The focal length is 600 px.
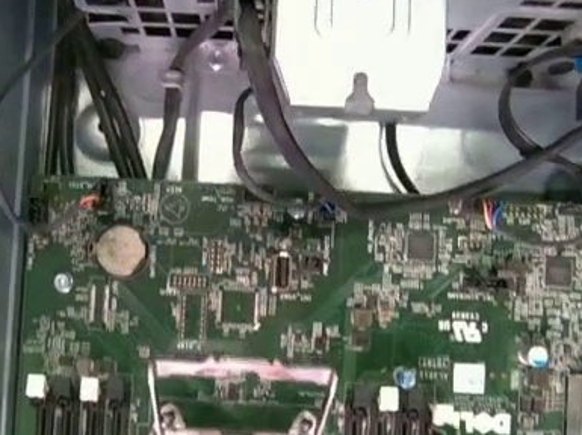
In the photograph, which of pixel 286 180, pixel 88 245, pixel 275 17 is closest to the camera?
pixel 275 17

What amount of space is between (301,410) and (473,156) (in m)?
0.134

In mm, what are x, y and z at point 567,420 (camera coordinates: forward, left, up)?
(251, -114, -84)

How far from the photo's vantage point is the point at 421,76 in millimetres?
176

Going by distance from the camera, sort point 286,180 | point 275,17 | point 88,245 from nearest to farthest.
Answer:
point 275,17
point 88,245
point 286,180

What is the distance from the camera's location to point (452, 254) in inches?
10.10

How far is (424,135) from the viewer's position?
27.5 cm

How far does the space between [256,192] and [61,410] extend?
11.6 centimetres

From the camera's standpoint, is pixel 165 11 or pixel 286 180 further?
pixel 286 180

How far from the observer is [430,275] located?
254 mm

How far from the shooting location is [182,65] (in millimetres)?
266

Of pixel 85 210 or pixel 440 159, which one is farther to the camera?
pixel 440 159

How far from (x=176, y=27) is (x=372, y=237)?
11.9 centimetres

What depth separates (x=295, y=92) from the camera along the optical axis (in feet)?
0.567

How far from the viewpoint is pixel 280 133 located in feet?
0.620

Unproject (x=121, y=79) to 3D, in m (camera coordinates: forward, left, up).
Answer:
(0.270, 0.077, 0.062)

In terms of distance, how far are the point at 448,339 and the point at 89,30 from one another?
198 millimetres

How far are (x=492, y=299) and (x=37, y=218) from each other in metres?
0.190

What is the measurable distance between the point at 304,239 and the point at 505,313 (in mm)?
89

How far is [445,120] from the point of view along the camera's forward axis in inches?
10.91

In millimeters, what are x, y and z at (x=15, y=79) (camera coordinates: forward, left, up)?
(216, 101, 51)

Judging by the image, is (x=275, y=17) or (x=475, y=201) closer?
(x=275, y=17)

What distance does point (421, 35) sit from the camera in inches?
6.99
